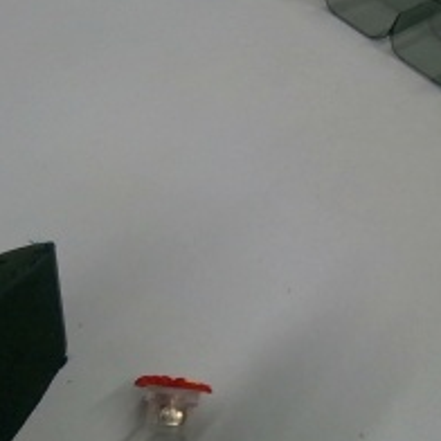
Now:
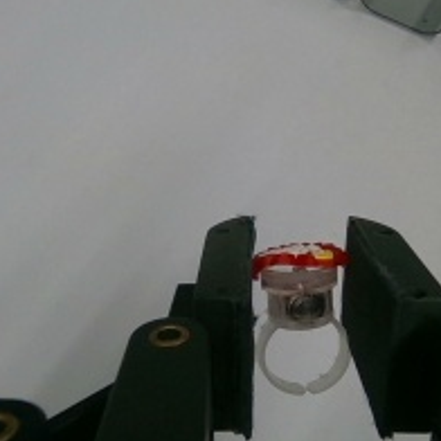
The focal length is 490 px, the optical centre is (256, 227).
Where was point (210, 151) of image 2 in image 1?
[225, 107]
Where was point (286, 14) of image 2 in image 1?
[324, 38]
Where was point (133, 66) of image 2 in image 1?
[181, 30]
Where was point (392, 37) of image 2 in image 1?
[411, 80]
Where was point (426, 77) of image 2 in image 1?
[433, 116]
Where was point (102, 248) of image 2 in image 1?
[103, 143]
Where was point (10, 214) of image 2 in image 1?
[32, 94]
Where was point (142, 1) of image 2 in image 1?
out of view
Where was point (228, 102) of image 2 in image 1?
[254, 79]
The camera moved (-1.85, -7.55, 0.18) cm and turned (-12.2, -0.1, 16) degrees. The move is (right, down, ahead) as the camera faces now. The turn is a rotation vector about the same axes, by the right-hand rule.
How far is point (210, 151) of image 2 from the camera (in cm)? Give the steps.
Match in image 1: (225, 107)
Lens distortion: small
Corrected for the turn = (225, 107) rotated by (12.2, 0.1, -16) degrees = (174, 5)
Shift in y = 5 − 151 = -146 px
Pixels from centre = 5 − 227 = -222 px
Depth = (focal length × move down − pixels from centre × move ahead) ÷ shift = (490 × (-7.55) − (-222) × 0.18) ÷ (-146) = (-3699.5 − (-39.96)) ÷ (-146) = -3659.54 ÷ (-146) = 25.1 cm
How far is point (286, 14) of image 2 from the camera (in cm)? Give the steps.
Match in image 1: (324, 38)
Lens distortion: small
Corrected for the turn = (324, 38) rotated by (12.2, 0.1, -16) degrees = (256, -107)
Shift in y = -107 − 14 = -121 px
Pixels from centre = -107 − 227 = -334 px
Depth = (focal length × move down − pixels from centre × move ahead) ÷ shift = (490 × (-7.55) − (-334) × 0.18) ÷ (-121) = (-3699.5 − (-60.12)) ÷ (-121) = -3639.38 ÷ (-121) = 30.1 cm
